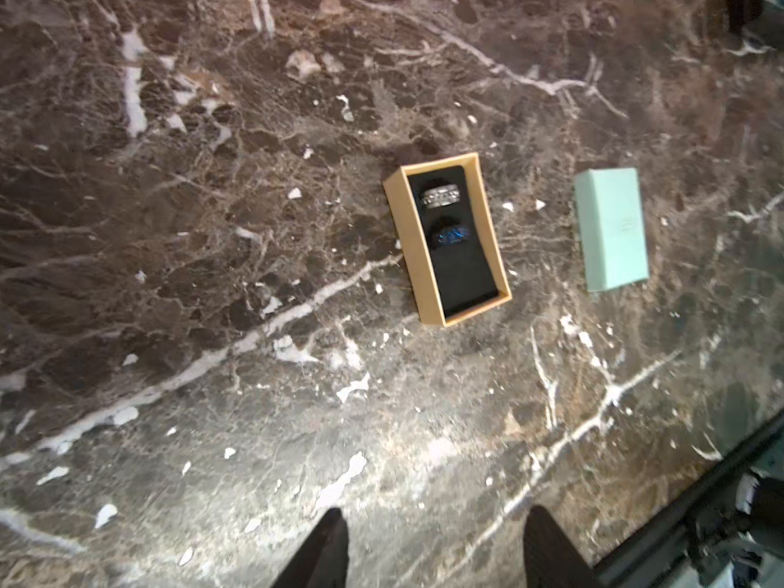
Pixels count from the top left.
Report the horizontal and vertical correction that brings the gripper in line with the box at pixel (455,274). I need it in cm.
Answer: right by 1.3 cm and up by 1.3 cm
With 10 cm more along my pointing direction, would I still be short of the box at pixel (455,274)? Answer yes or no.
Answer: yes
